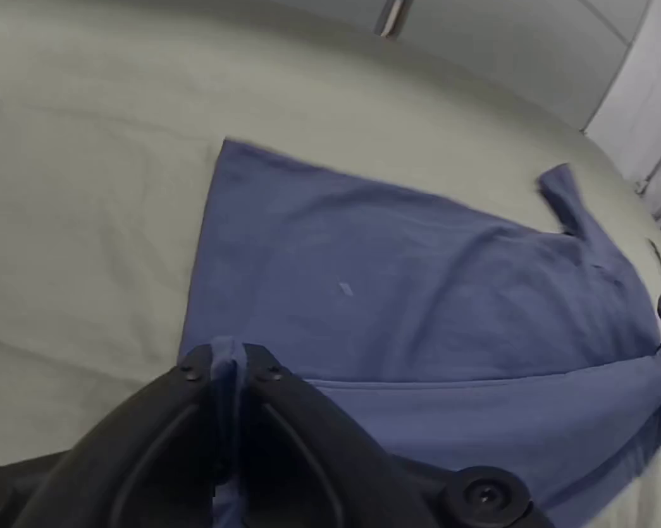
> What's the range from the camera to the surface at column 123, row 265? A rough figure will do.
17 centimetres.
> If you measured from the camera, how much farther would the surface at column 367, row 325 be than the surface at column 4, row 321? A rough figure will do.
8 centimetres.
> Compare the depth of the surface at column 324, row 374 and the surface at column 362, row 48; which is closer to the camera?
The surface at column 324, row 374.
> Checking: how far is the surface at column 398, row 213 from my camera right now? A rough figure will do.
29 centimetres.
> what is distance of the surface at column 161, row 309 to the camera
A rough figure will do.
17 centimetres.
> Please compute the straight-line distance between the surface at column 398, row 213 and the surface at column 362, row 48. A rough figure will do.
41 centimetres.
